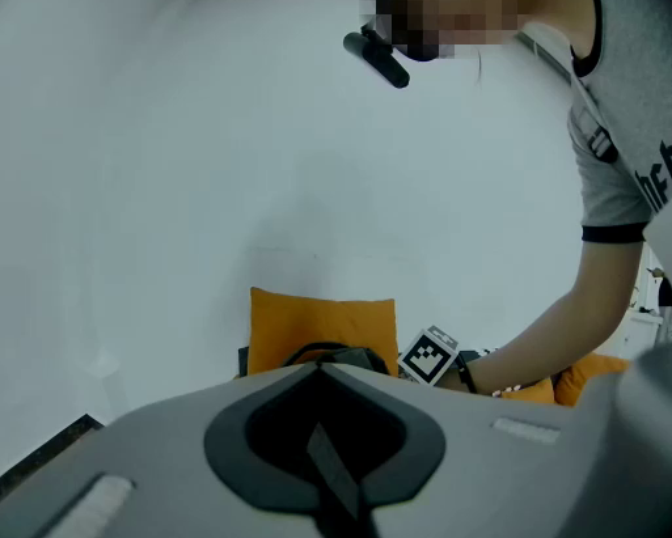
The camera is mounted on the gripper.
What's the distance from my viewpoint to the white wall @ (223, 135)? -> 50.9 cm.
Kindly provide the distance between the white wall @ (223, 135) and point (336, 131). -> 36.4 cm.
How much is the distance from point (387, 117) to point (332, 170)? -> 29.3 cm.
